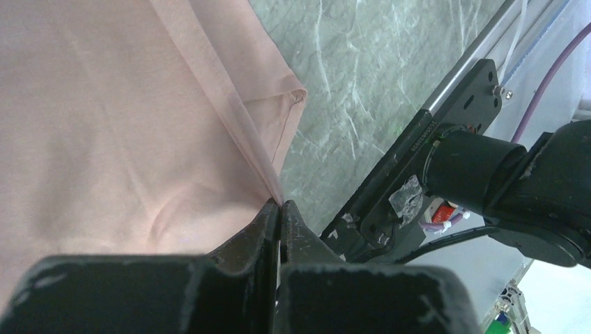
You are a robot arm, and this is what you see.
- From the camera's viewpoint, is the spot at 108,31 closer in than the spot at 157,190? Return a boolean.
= True
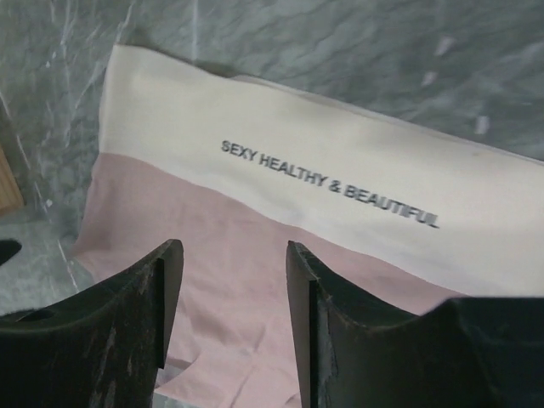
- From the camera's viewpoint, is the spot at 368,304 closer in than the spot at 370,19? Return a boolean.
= True
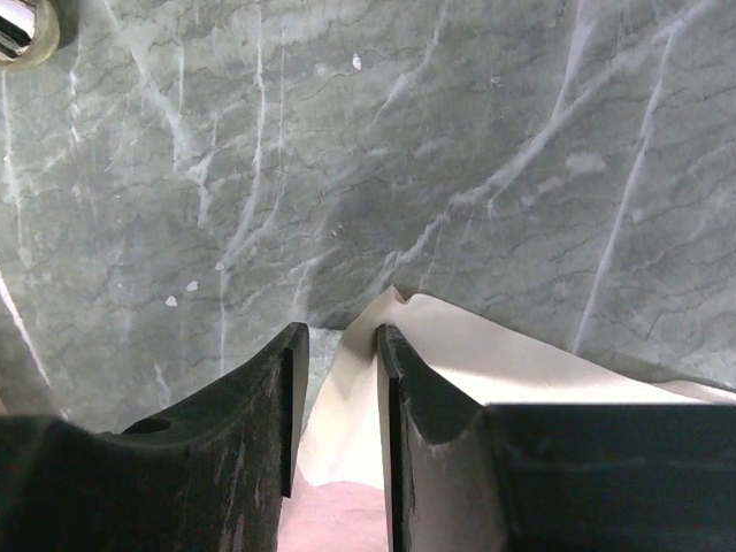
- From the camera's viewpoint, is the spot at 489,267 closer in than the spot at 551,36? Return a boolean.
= False
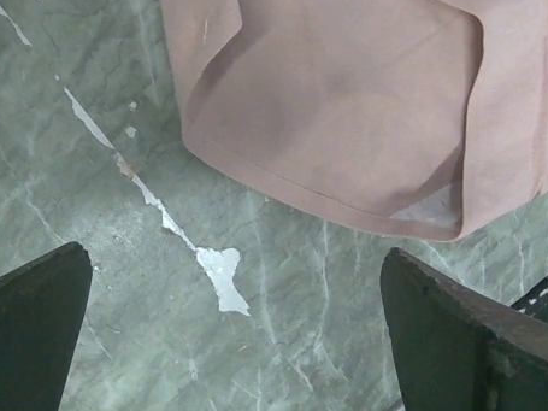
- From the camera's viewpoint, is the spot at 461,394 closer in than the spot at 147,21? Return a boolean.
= True
